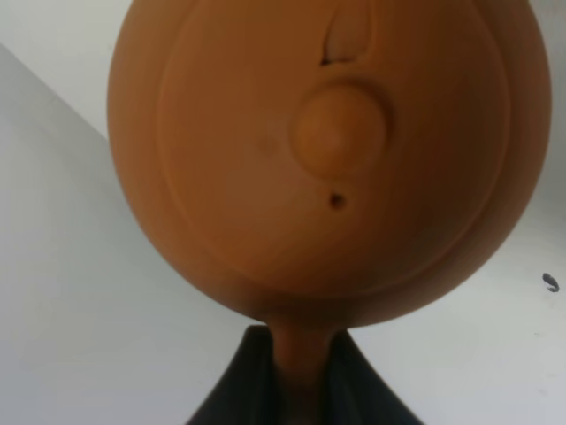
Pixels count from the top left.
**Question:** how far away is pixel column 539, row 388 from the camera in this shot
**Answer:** About 249 millimeters from the camera.

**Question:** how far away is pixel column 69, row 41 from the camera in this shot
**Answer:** About 389 millimeters from the camera.

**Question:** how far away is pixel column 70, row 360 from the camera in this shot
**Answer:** About 435 millimeters from the camera.

